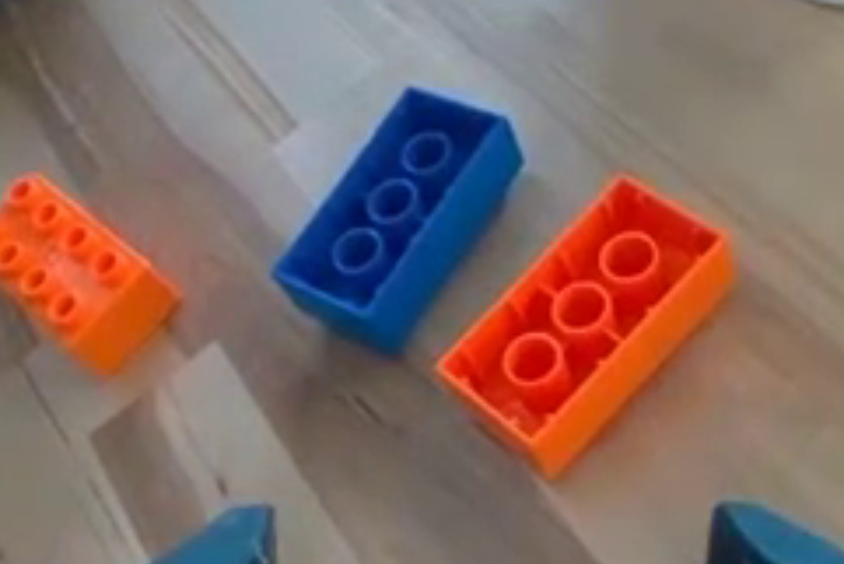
Horizontally speaking, is the smaller orange block at x=89, y=289 between the blue block at x=393, y=229 and the left edge of the image?
(1) yes
(2) no
-> (1) yes
The smaller orange block at x=89, y=289 should sit in the middle of the final image. Adding canvas is not allowed, only trimming: which side, left or right?
(1) left
(2) right
-> (2) right
